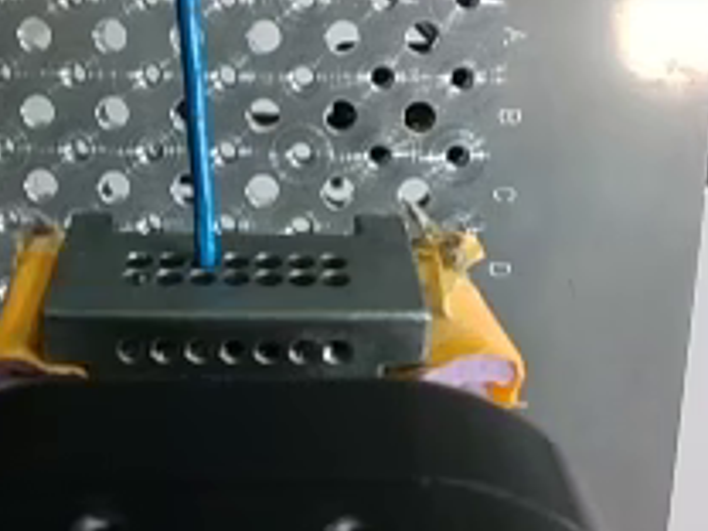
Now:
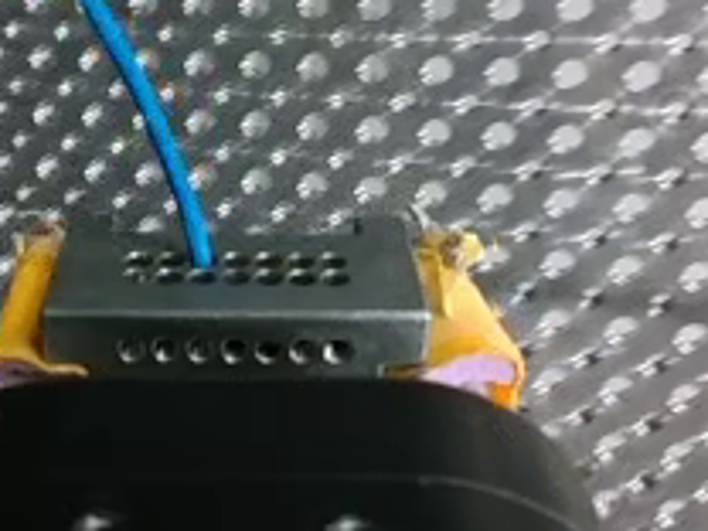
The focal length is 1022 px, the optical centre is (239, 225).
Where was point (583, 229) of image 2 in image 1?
out of view
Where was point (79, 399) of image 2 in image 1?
on the gripper
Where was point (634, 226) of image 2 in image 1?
out of view
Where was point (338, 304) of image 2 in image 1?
moved
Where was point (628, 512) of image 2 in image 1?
out of view
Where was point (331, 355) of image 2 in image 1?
moved
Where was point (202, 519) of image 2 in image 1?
on the gripper
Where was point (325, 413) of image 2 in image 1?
on the gripper
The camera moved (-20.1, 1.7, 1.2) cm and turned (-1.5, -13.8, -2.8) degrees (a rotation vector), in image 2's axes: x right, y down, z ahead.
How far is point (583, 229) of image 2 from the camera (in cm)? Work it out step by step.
In image 1: out of view, so can't triangulate
Depth ≈ 32.1 cm
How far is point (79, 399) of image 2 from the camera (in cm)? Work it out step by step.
In image 1: it moves with the camera, so can't triangulate
Depth ≈ 8.6 cm
